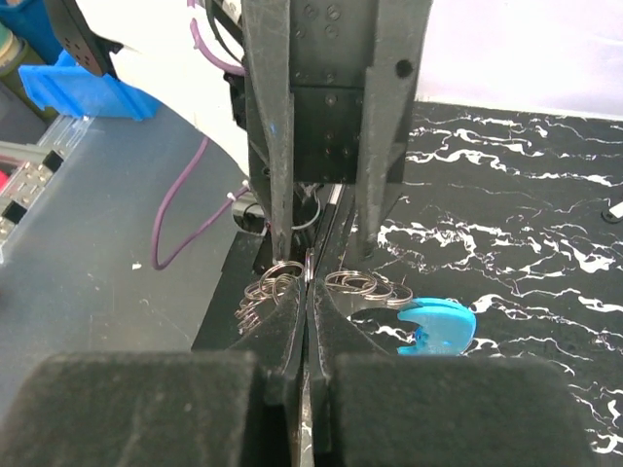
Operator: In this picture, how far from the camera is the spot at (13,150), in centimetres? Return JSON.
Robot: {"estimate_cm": 68}
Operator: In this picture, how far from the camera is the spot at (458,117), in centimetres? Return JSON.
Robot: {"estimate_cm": 58}
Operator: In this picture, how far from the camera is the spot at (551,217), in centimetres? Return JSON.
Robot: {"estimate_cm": 48}
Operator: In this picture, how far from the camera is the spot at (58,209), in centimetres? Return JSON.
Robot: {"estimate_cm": 62}
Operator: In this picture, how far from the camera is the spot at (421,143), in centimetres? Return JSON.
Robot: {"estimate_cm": 57}
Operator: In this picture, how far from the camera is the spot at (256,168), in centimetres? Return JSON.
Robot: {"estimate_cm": 20}
